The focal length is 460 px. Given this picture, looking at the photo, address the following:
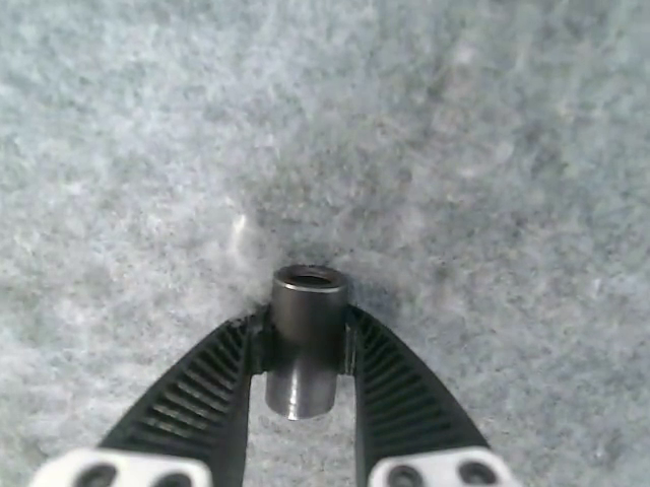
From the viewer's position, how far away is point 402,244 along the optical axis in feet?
0.372

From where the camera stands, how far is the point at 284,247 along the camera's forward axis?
115 mm

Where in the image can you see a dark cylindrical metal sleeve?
[304,381]

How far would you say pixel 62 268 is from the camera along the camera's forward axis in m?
0.118

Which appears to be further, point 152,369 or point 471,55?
point 152,369

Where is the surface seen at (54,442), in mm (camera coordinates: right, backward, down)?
(-83, -135, 59)

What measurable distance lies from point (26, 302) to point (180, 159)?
0.059 metres

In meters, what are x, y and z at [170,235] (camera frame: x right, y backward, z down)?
(-0.041, -0.115, -0.002)

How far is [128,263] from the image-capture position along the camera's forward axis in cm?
11.8

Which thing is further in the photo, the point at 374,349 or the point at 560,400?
the point at 560,400

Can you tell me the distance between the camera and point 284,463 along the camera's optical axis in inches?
5.38

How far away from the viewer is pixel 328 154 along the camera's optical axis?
0.107 meters

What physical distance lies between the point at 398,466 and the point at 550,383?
0.070 meters

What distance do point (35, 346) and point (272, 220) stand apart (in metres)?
0.076

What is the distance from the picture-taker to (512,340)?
0.121 m

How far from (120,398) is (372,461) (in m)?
0.085

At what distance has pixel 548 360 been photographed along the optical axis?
0.122 meters
